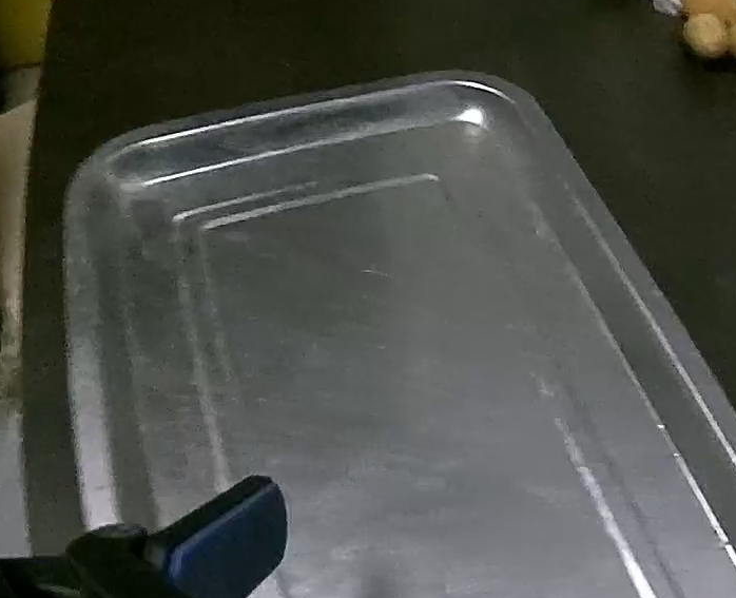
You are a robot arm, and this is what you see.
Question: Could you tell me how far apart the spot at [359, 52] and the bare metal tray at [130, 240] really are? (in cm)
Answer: 15.9 cm.

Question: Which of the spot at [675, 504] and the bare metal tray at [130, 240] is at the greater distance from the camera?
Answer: The bare metal tray at [130, 240].

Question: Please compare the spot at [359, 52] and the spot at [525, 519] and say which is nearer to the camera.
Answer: The spot at [525, 519].

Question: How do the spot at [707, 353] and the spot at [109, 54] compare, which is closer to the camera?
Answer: The spot at [707, 353].

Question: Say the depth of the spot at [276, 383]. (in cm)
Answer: 27.1 cm.

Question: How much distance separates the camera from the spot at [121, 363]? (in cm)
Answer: 27.2 cm.

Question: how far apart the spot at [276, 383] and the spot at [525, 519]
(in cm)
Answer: 9.6 cm.

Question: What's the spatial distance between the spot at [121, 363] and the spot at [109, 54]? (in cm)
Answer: 20.6 cm.

